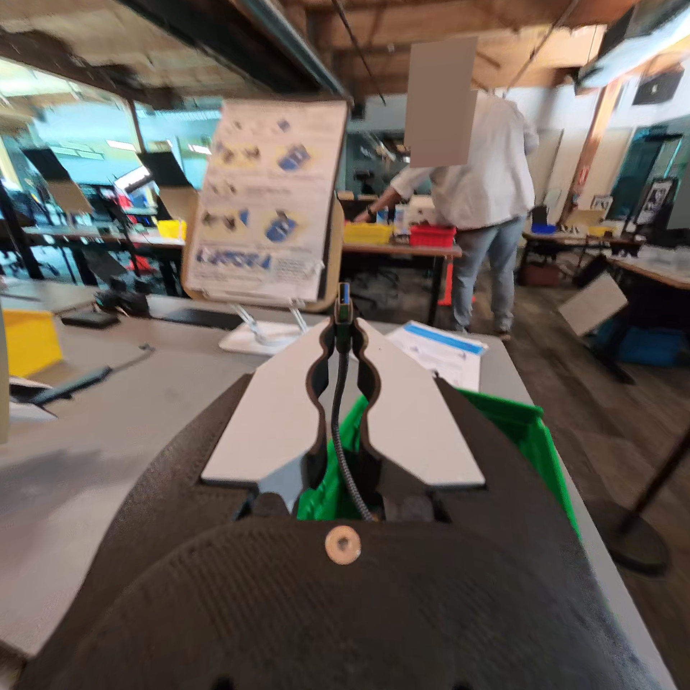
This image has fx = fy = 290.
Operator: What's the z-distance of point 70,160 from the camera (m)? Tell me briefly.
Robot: The distance between the lens and point 70,160 is 4.967m.
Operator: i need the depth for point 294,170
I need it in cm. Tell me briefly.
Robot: The camera is separated from point 294,170 by 59.2cm.
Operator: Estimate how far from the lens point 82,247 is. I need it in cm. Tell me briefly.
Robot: Looking through the camera, point 82,247 is about 241.7cm away.
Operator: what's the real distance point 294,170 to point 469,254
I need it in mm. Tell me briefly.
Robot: Measured point to point, point 294,170 and point 469,254 are 1662mm apart.
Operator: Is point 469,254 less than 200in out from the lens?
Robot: Yes.
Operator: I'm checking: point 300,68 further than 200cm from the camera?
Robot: Yes.
